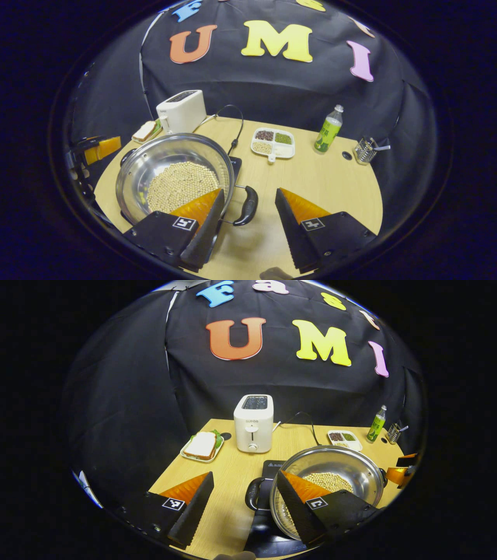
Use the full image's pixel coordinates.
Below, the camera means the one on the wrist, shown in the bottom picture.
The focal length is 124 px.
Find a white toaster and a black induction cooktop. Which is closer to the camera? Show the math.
White toaster: at (253, 423), depth ≈ 32.2 cm
Black induction cooktop: at (272, 466), depth ≈ 28.7 cm
Depths: 28.7 < 32.2
Closer: black induction cooktop
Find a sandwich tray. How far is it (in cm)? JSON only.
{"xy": [201, 445], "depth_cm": 36.8}
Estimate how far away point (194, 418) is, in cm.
69.6
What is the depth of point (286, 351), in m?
0.462
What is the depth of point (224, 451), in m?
0.400
